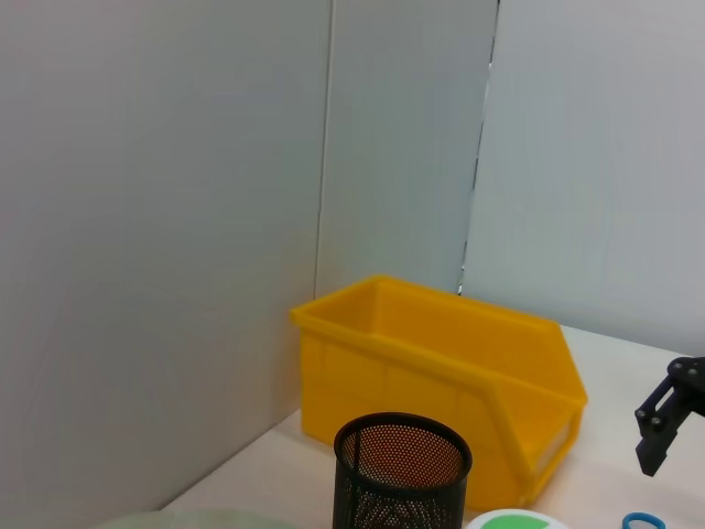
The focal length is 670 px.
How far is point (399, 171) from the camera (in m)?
0.731
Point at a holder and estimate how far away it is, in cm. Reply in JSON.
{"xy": [402, 468], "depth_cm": 45.4}
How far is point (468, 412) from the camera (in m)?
0.489
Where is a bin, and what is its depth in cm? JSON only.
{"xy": [441, 365], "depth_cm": 48.9}
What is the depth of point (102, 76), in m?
0.374
